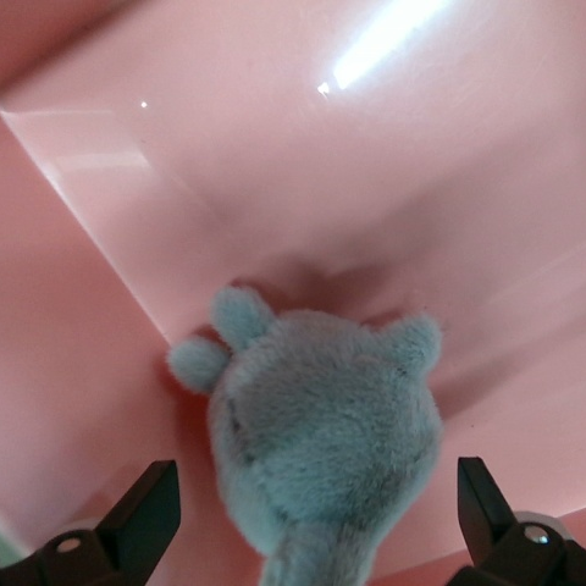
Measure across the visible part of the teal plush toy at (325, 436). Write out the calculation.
Actual span ~ 8.1 cm
Edge pixels: (211, 436), (438, 436)
Apparent span = 438 - 211 = 227 px
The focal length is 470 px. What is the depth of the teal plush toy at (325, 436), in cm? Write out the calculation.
Depth = focal length * actual span / apparent span = 470 * 8.1 / 227 = 16.8 cm
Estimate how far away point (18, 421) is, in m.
0.14
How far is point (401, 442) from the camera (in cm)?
15.6
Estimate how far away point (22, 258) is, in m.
0.17
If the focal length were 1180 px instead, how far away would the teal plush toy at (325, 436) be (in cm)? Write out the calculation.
Depth = focal length * actual span / apparent span = 1180 * 8.1 / 227 = 42.1 cm
